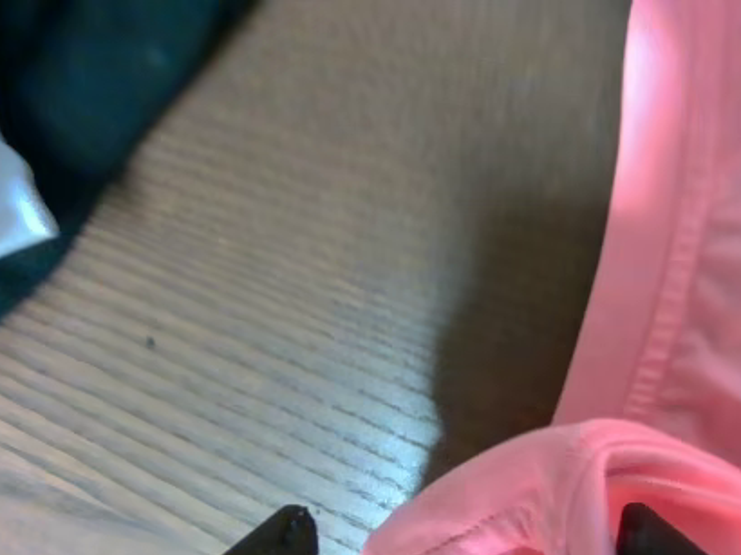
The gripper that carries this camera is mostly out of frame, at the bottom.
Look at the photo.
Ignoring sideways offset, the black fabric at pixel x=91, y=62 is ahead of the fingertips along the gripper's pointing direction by 3in.
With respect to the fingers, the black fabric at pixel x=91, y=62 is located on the left.
